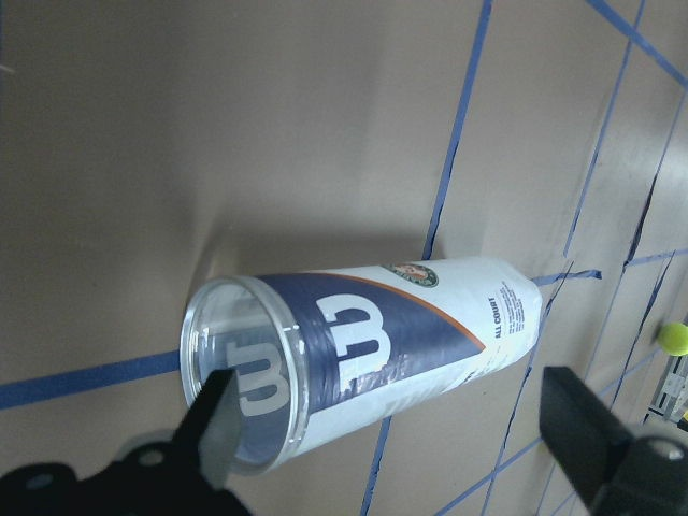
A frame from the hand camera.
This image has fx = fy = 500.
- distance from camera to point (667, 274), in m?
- 0.91 metres, roughly.
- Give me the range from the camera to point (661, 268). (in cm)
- About 85 centimetres from the camera.
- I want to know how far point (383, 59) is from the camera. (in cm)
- Its depth is about 25 centimetres.
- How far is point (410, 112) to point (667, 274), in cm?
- It's about 84 centimetres.
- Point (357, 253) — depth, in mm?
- Maybe 282 millimetres.
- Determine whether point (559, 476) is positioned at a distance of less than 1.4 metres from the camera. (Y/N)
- Y
